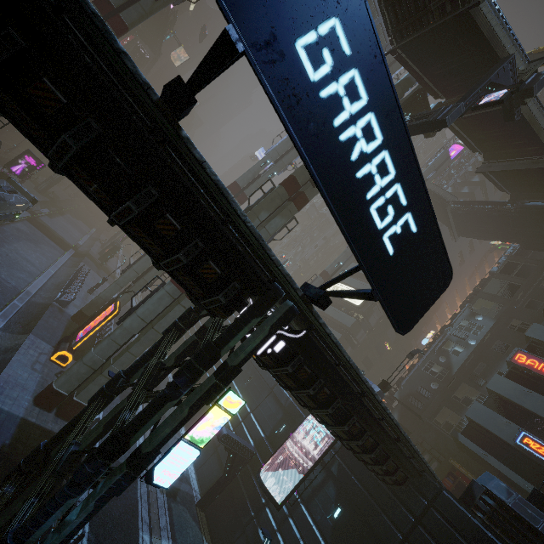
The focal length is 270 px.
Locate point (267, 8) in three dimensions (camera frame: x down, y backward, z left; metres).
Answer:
(-3.15, -3.25, 0.06)

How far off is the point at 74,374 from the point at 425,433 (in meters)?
28.5

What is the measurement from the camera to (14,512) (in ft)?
27.3

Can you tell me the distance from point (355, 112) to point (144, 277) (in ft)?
81.0

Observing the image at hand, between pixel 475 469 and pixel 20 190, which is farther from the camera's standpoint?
pixel 20 190

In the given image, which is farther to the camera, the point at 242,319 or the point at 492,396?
the point at 492,396

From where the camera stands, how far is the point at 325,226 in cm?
6781

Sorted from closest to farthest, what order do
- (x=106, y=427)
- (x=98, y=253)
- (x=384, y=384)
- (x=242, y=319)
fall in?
(x=242, y=319) → (x=106, y=427) → (x=384, y=384) → (x=98, y=253)

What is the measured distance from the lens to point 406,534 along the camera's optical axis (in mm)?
12422

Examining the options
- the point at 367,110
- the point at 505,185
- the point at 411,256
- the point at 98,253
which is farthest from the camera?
the point at 98,253

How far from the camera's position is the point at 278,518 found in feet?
50.9

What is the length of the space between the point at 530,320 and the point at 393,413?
54.1ft

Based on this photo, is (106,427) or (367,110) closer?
(367,110)

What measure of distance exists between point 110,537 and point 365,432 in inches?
479

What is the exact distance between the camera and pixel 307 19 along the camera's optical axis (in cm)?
349

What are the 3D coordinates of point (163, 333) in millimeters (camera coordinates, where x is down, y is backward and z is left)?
(2071, -9141, 3642)

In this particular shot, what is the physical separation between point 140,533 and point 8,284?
2105 centimetres

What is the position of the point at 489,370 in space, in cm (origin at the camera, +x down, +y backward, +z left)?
(936, -2594, -2071)

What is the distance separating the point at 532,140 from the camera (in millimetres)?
20281

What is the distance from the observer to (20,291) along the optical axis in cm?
2236

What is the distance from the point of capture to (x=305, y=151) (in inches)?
155

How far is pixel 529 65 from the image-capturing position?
1694cm

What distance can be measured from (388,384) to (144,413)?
18619 millimetres
